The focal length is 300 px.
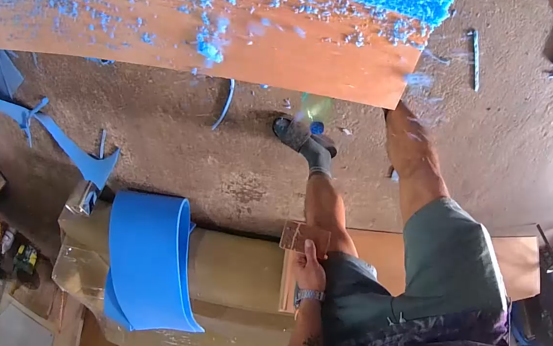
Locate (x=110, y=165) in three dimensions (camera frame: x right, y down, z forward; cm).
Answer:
(-83.3, -0.5, 132.2)

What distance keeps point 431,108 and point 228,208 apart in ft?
3.402

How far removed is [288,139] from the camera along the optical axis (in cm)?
98.4

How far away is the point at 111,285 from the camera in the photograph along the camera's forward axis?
1.319 metres

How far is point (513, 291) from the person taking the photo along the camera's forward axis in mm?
1576

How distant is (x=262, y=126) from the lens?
1027 mm

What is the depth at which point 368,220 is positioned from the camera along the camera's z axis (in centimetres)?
142.1

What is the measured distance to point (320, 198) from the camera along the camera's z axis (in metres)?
0.810

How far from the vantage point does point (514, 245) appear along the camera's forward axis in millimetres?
1579

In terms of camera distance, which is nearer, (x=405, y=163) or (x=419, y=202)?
(x=419, y=202)

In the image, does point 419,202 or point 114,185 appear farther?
point 114,185

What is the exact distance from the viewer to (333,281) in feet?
1.859

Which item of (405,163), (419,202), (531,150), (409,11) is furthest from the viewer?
(531,150)

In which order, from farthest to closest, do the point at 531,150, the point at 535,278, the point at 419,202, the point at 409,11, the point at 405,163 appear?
1. the point at 535,278
2. the point at 531,150
3. the point at 405,163
4. the point at 419,202
5. the point at 409,11

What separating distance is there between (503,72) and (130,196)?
1.690m

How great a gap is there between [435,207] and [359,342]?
0.913 feet

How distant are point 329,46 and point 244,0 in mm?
141

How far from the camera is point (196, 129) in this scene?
1092mm

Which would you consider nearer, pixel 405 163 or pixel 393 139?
pixel 405 163

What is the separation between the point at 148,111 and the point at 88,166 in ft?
2.043

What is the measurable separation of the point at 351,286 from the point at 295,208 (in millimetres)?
822

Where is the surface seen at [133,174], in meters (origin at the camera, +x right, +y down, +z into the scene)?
(-0.725, 0.030, 1.385)

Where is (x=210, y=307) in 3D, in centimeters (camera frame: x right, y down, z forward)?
(-51.6, 99.8, 201.5)
